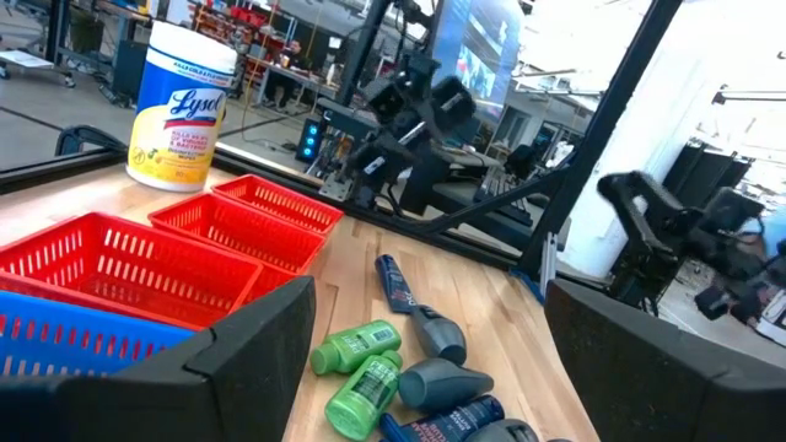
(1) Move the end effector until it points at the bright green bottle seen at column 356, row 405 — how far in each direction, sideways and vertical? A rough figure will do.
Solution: left by 4 centimeters and down by 15 centimeters
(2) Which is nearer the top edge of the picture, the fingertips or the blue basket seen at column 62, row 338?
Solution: the fingertips
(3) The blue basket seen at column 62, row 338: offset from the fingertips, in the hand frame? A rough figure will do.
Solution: left by 21 centimeters, down by 9 centimeters and forward by 10 centimeters
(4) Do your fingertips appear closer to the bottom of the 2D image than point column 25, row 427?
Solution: nope
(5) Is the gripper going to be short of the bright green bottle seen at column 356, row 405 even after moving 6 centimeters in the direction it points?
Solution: yep
